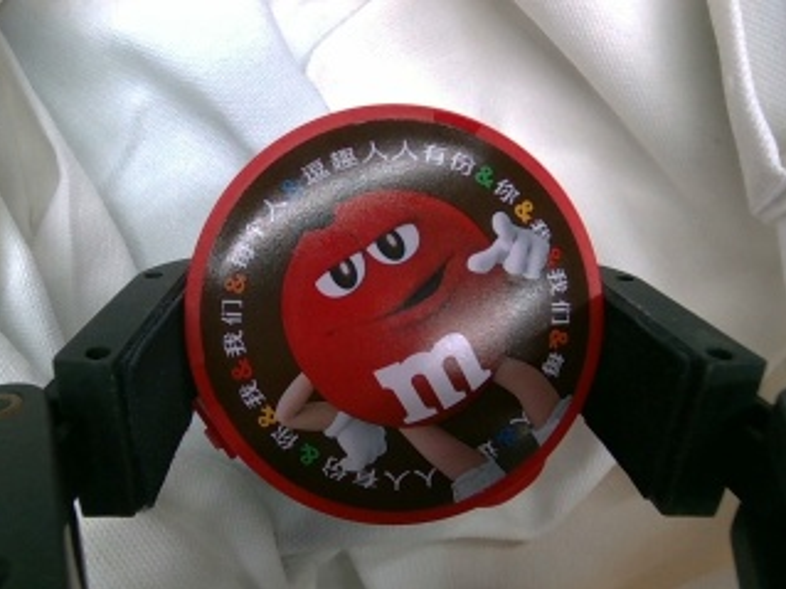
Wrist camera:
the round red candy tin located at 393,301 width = 5.7 centimeters
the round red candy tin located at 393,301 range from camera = 7.1 centimeters
